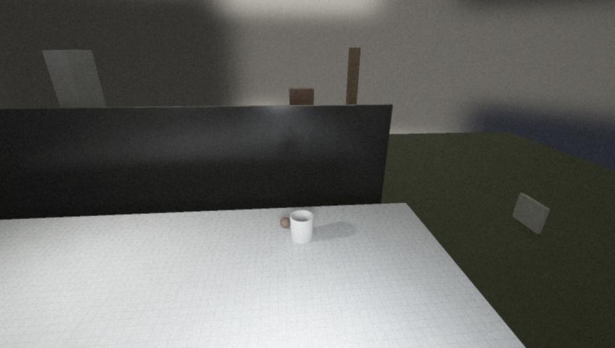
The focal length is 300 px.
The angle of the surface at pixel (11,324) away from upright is 90 deg.
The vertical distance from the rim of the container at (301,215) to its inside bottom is 8 centimeters.
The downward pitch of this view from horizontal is 23 deg.
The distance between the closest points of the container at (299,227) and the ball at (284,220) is 3 centimeters.
